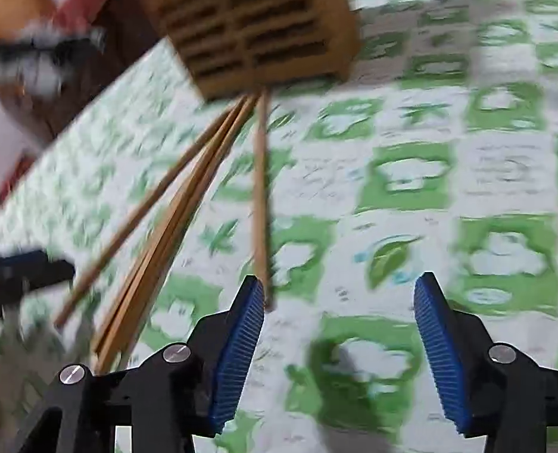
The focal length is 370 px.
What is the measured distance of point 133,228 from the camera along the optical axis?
9.46 inches

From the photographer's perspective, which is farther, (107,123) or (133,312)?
(107,123)

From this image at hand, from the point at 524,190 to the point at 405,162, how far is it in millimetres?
60

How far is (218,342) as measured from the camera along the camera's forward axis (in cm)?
8.6

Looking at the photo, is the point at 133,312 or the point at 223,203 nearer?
the point at 133,312

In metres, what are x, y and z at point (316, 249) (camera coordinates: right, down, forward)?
(0.017, 0.010, 0.163)

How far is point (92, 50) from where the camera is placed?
1.539 m

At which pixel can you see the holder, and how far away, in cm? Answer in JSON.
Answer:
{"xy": [250, 0], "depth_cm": 21.8}

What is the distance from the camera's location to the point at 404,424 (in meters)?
0.101

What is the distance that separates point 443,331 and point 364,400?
0.160 feet

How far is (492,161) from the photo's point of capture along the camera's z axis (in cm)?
14.4

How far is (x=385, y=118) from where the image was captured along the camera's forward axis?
0.640 feet

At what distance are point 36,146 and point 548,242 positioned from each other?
250.0 cm

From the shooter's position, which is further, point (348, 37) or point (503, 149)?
point (348, 37)

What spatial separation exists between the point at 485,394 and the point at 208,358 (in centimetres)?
6.1

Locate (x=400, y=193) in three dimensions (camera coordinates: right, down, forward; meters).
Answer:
(0.055, -0.015, 0.159)

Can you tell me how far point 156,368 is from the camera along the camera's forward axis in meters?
0.076

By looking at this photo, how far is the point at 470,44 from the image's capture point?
0.204 meters
